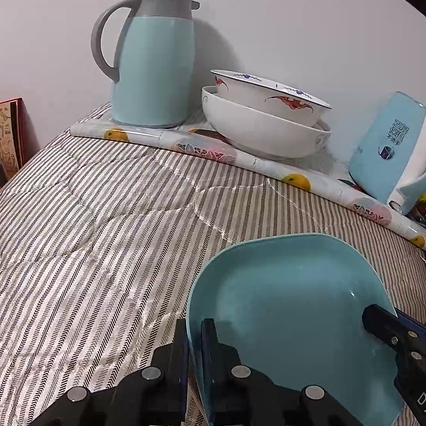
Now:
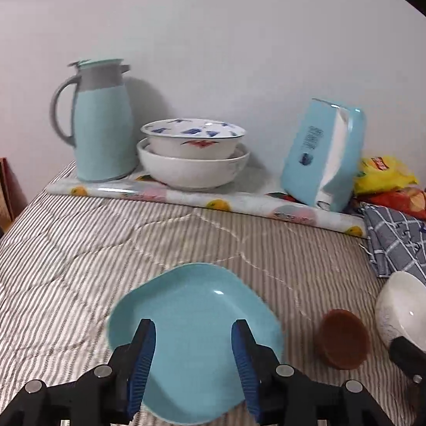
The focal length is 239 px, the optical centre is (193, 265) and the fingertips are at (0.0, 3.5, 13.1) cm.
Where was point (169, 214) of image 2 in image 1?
[239, 180]
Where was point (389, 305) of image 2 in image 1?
out of view
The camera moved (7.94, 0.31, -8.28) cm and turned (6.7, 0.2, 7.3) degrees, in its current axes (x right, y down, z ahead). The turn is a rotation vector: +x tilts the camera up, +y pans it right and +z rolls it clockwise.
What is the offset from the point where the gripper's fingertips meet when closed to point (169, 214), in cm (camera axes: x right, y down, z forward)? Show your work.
In image 1: (239, 180)
Lens distortion: small
Corrected for the turn = (239, 180) rotated by (-6.7, -0.2, -7.3) degrees = (228, 205)
Parallax in x = 228 − 169 = 59 px
Pixels from centre = 228 − 193 = 35 px
Depth = (focal length × move right − pixels from centre × move ahead) / parallax = (239 × 7.94 − 35 × (-8.28)) / 59 = (1897.66 − (-289.8)) / 59 = 2187.46 / 59 = 37.1 cm
Right of the camera ≈ -3.8 cm
Down from the camera ≈ -8.1 cm
Offset = (right, down, depth) − fingertips = (-3.8, -8.1, 37.1) − (0.0, 3.5, 13.1) = (-3.8, -11.6, 24.0) cm
Between the fingers? no
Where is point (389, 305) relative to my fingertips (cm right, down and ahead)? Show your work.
In image 1: out of view, so can't triangulate
Depth ≈ 20.5 cm
Right of the camera ≈ 22.7 cm
Down from the camera ≈ 4.6 cm
Offset = (right, down, depth) − fingertips = (22.7, 4.6, 20.5) − (0.0, 3.5, 13.1) = (22.7, 1.1, 7.4) cm
Between the fingers? no
